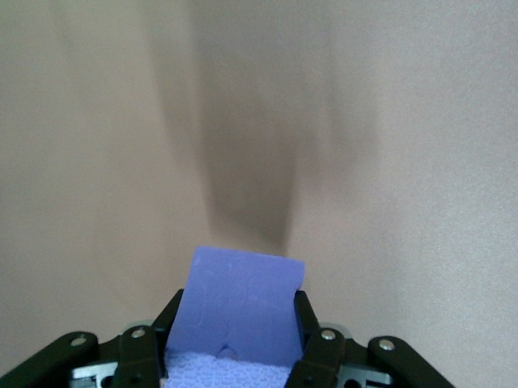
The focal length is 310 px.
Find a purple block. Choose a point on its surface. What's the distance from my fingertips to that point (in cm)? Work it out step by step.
Where the fingertips would meet: at (241, 315), depth ≈ 16.4 cm
Purple block: at (236, 311), depth ≈ 13.3 cm
Forward = object depth - fingertip depth = 13.3 - 16.4 = -3.1 cm
Right of the fingertips ≈ 0.0 cm
Down from the fingertips ≈ -1.4 cm
Straight-line distance = √(forward² + right² + down²) = √((-3.1)² + 0.0² + (-1.4)²) = 3.4 cm
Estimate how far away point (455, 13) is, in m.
0.16
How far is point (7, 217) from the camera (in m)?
0.34
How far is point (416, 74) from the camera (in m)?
0.17
